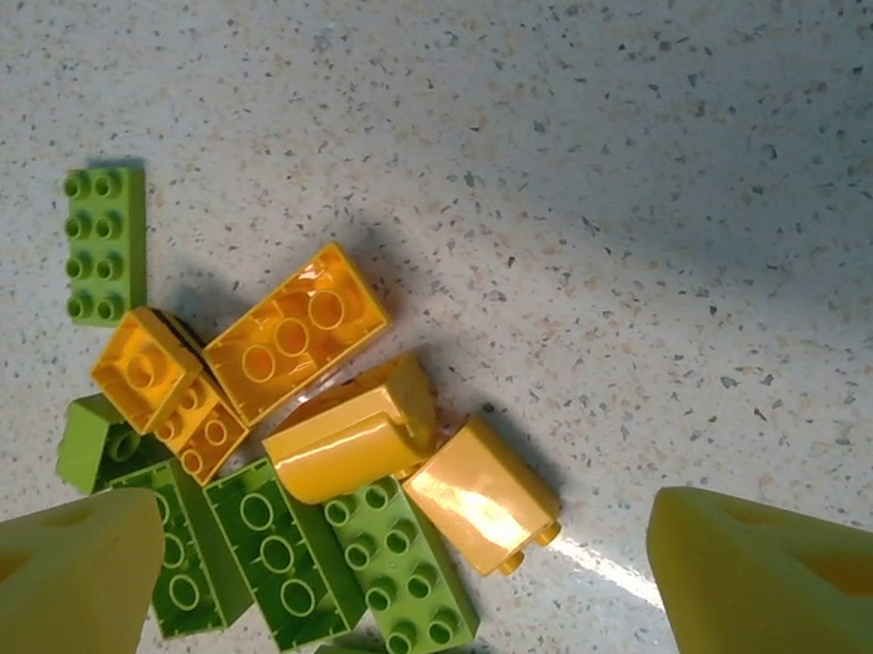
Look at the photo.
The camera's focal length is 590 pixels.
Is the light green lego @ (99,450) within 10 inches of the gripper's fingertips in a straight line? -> Yes
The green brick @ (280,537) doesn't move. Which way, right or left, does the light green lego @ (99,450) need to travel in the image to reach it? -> right
